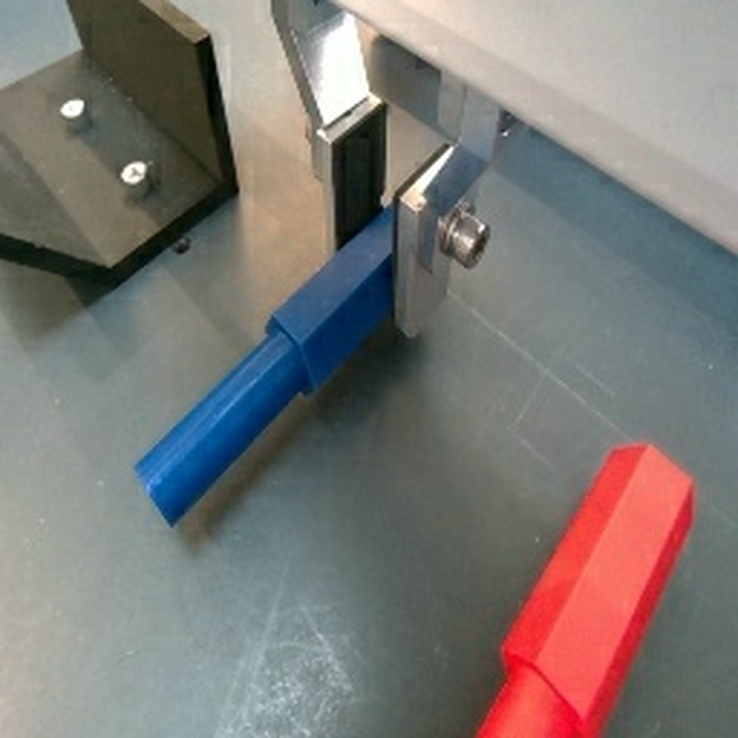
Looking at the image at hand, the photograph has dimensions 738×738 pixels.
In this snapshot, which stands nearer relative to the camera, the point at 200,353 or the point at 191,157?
the point at 200,353

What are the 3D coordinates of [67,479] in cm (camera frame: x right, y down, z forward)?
(-8.6, 2.5, 13.1)

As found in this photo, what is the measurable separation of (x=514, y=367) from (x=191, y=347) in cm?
10.9

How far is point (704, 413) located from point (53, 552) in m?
0.198

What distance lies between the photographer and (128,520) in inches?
4.97

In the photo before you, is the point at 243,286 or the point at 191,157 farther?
the point at 191,157

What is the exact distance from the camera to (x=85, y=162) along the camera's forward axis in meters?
0.187

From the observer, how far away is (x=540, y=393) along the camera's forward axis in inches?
5.75

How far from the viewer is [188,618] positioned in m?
0.115

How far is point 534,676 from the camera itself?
9.5 centimetres

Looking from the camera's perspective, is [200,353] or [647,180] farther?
[200,353]

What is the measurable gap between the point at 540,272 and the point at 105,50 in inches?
8.12

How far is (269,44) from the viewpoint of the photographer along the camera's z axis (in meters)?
0.245

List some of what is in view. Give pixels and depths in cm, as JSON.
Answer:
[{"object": "dark bracket", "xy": [116, 145], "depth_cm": 19.2}]

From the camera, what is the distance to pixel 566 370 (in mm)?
150

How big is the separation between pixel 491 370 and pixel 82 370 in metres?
0.136

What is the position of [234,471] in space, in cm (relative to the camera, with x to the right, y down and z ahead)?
(-3.7, 2.3, 13.3)

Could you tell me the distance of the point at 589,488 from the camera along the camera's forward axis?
0.131m
